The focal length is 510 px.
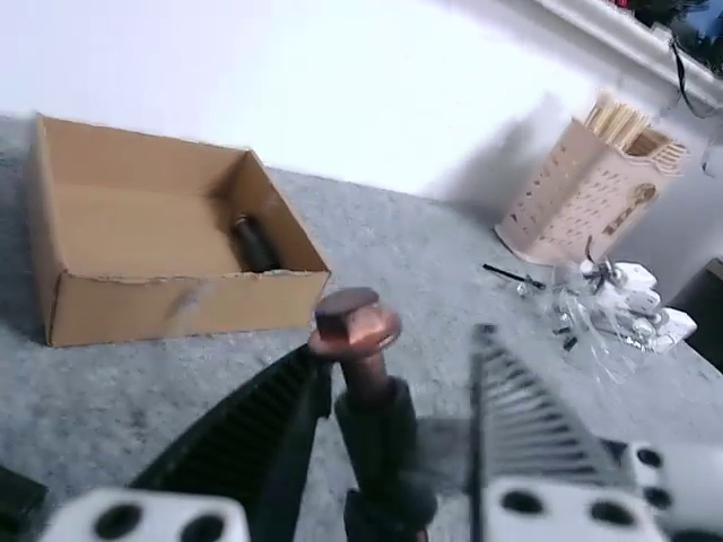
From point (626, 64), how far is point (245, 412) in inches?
26.52

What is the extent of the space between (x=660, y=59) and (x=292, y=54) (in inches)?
17.33

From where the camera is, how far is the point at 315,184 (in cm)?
52.4

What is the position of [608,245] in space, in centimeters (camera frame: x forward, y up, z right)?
(65.2, 3.1, 31.4)

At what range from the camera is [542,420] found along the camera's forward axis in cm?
9.2

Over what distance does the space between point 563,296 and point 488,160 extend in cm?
20.2

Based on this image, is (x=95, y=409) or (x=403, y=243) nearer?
(x=95, y=409)

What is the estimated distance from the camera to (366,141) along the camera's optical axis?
53.7 centimetres

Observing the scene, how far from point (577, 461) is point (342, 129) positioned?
0.471 m

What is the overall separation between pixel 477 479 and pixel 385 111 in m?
0.484

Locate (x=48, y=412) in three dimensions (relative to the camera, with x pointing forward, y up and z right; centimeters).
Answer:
(22.5, -6.3, -13.9)

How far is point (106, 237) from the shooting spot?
328mm

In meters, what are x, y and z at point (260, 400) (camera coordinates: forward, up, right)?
(0.107, -0.027, -0.021)

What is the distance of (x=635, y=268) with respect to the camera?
0.624 metres

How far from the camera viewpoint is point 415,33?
1.577ft

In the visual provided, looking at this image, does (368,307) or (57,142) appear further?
(57,142)

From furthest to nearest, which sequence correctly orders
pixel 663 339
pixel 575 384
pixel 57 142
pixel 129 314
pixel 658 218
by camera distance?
pixel 658 218
pixel 663 339
pixel 575 384
pixel 57 142
pixel 129 314

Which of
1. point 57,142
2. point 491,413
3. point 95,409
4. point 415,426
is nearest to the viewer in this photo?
point 491,413

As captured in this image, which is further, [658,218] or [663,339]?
[658,218]

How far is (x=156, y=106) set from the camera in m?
0.429

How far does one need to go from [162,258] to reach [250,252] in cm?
5.9

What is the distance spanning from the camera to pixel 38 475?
8.00 inches

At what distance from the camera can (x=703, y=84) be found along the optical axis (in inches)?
25.49
